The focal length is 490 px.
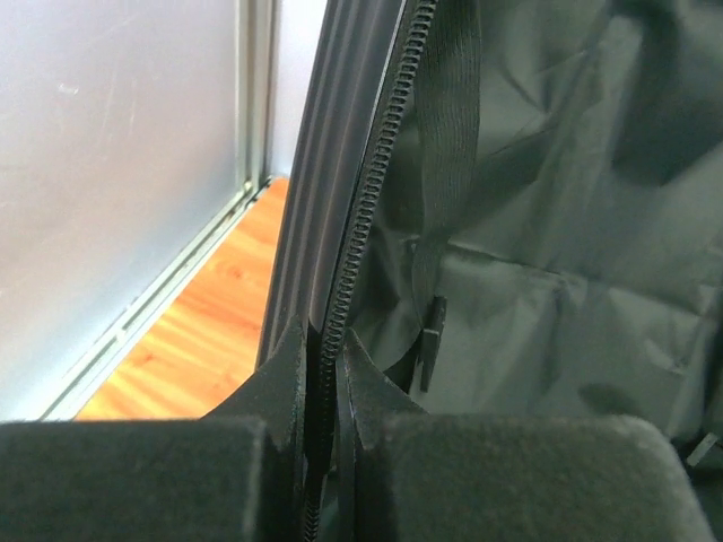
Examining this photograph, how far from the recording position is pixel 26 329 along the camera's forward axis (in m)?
0.358

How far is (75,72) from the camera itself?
29.8 centimetres

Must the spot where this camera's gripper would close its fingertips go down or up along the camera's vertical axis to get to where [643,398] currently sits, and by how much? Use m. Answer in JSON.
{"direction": "down", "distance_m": 0.065}

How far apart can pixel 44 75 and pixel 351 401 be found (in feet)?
0.991

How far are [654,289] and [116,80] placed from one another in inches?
15.44

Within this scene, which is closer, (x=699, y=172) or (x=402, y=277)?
(x=402, y=277)

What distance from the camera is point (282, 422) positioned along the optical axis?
0.076m

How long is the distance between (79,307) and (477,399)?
33.5cm

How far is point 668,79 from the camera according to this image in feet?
0.899

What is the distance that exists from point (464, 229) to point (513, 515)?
26.4cm

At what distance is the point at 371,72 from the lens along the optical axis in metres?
0.102

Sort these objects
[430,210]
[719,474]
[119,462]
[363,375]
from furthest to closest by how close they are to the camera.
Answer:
[719,474], [430,210], [363,375], [119,462]

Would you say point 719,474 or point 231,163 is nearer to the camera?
point 719,474

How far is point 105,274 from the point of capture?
1.378ft

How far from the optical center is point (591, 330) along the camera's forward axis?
0.321 m

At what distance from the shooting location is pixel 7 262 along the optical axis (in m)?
0.314

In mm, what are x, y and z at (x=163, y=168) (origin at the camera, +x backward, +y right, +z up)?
(-430, -179, 92)

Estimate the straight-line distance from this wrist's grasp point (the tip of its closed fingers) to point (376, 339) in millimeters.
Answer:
114

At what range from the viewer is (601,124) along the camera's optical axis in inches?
11.12

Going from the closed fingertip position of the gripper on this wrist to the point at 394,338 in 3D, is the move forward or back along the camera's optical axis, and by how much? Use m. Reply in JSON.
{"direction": "forward", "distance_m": 0.119}

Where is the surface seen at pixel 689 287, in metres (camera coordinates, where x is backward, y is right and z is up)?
(-0.330, 0.215, -0.011)

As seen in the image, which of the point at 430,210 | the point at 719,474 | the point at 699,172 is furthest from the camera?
the point at 719,474

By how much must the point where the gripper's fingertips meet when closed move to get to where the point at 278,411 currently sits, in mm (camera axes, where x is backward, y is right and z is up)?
(67, -5, -4)

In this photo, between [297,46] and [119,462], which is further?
[297,46]

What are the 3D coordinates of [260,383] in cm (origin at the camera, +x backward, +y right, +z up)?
(-9.5, -2.0, -2.2)

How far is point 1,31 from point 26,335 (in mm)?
224

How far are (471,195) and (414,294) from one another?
64 mm
